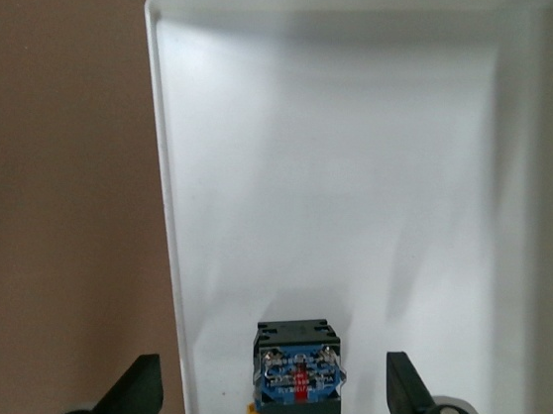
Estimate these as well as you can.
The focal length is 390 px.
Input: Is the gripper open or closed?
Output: The gripper is open.
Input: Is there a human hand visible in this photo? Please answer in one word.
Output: No
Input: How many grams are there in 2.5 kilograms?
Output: There are 2,500 grams in 2.5 kilograms.
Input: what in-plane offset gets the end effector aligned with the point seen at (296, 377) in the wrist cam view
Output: 10 mm to the right and 3 mm down
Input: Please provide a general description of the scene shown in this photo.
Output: The photo looks into a white tray with raised edges, beside a plain brown surface on the left. Near the bottom of the view is a small black electrical-looking component with a blue middle section and a red part. Two dark gripper fingers are visible along the lower edge, one on either side of it.
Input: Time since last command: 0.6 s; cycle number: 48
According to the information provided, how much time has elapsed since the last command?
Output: The time elapsed since the last command is 0.6 s.
